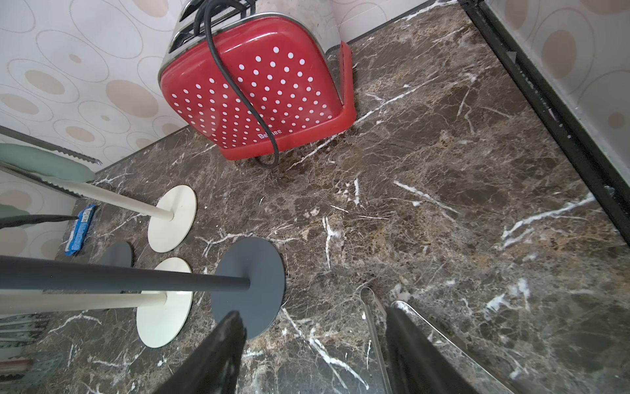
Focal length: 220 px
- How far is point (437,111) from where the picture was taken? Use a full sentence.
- From the lens, point (437,111) is about 13 in away.
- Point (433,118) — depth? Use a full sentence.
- Judging by eye, point (433,118) is 13 in from the camera.
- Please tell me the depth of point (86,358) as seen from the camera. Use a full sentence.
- Point (86,358) sits 17 in from the camera.
